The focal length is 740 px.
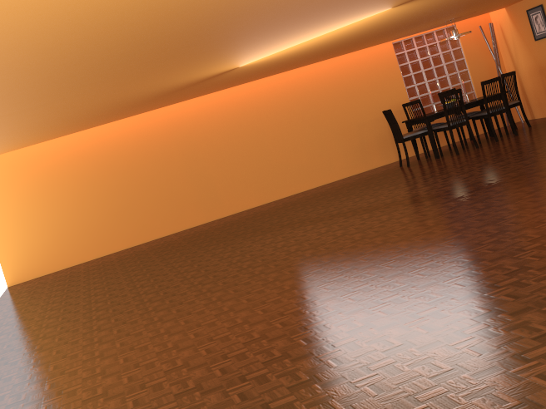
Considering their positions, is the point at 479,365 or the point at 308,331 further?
the point at 308,331

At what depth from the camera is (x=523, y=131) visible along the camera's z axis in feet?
32.7

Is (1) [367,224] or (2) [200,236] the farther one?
(2) [200,236]

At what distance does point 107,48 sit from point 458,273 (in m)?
2.27

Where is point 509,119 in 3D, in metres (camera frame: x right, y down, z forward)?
(3.06, -1.11, 9.78)

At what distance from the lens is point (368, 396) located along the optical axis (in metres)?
2.69

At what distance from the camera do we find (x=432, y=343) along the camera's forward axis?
3.03m

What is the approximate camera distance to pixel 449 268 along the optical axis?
410 centimetres

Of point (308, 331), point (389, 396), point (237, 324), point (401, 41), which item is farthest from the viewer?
point (401, 41)

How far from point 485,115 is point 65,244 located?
5855mm

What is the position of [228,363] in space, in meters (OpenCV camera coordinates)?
(-0.21, 0.75, 3.54)

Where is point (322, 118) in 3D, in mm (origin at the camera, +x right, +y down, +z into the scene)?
(723, -1264, 10841)

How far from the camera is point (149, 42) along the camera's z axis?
14.2 feet

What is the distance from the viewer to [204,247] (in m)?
7.93

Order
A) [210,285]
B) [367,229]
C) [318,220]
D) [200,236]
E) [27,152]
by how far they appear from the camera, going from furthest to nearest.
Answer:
[27,152]
[200,236]
[318,220]
[367,229]
[210,285]

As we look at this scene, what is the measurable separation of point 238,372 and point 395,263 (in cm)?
159

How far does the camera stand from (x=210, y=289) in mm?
5476

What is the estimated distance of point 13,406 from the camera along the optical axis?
12.7ft

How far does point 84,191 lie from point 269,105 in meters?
2.90

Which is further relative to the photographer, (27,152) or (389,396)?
(27,152)

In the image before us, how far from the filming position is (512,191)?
231 inches

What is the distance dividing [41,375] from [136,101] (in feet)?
13.0

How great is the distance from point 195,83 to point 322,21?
231 centimetres
